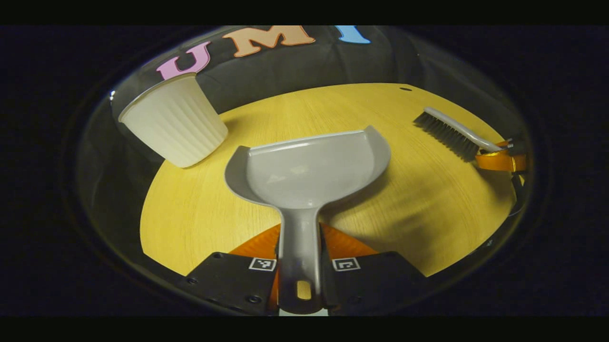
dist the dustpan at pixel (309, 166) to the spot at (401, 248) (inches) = 6.1
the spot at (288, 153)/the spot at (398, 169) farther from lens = spot at (288, 153)
